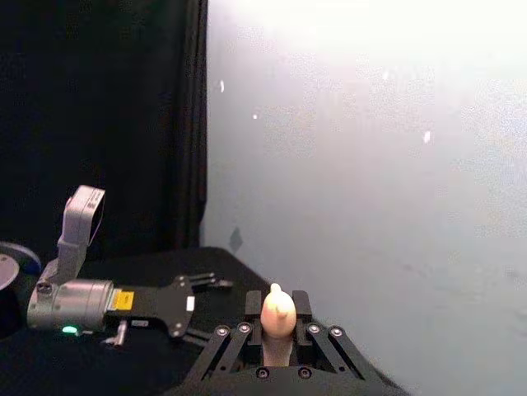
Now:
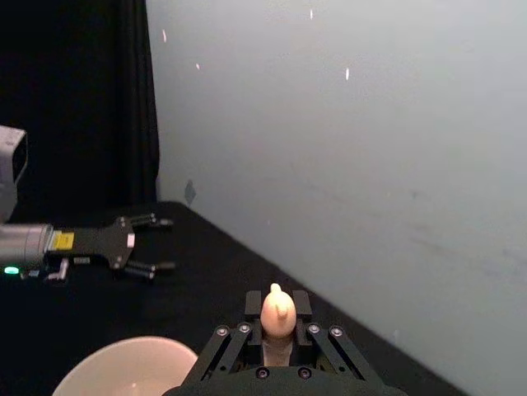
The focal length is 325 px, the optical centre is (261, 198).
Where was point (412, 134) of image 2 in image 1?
[506, 205]
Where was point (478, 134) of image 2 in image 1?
out of view
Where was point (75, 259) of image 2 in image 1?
[133, 322]
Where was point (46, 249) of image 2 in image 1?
[106, 309]
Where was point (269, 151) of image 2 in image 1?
[329, 208]
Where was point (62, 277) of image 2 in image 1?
[120, 342]
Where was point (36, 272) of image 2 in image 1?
[91, 331]
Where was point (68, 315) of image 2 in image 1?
[115, 375]
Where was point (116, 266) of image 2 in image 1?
[175, 333]
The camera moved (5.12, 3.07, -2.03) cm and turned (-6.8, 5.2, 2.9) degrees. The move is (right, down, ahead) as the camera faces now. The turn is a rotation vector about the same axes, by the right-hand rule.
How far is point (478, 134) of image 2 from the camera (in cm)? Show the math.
Match in image 1: out of view, so can't triangulate
Depth by eye ≈ 33.9 cm
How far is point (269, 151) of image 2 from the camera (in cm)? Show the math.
Match in image 1: (329, 208)
Lens distortion: small
With the camera's turn undone = (329, 208) rotated by (6.8, -5.2, -2.9) degrees = (298, 167)
Shift in x = 298 − 269 = 29 px
Pixels from centre = 298 − 261 = 37 px
Depth = (focal length × move right − pixels from centre × move ahead) / shift = (325 × 5.12 − 37 × (-2.03)) / 29 = (1664 − (-75.11)) / 29 = 1739.11 / 29 = 60.0 cm
